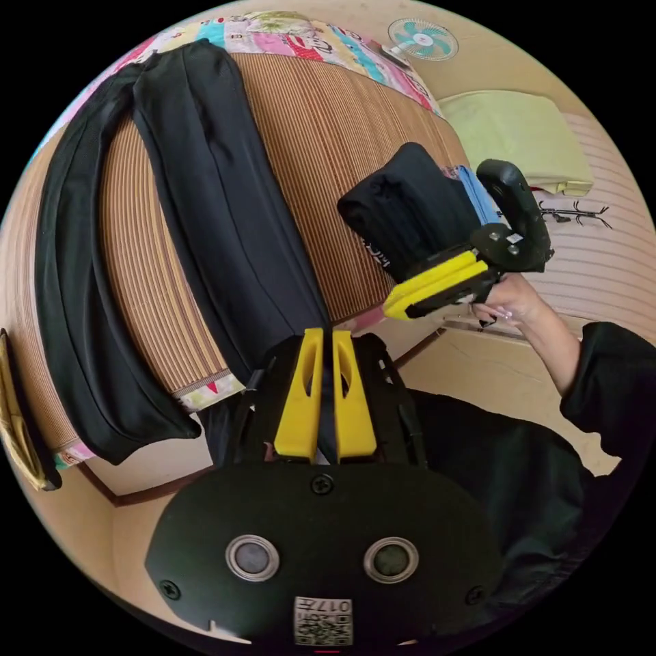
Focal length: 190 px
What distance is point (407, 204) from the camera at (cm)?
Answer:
27.2 cm
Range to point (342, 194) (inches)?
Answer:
12.0 in
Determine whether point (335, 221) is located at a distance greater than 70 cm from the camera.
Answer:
nope
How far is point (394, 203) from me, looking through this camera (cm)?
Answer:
27.5 cm
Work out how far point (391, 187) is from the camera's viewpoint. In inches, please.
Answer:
10.3 in
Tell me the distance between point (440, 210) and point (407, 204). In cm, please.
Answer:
6.6 cm
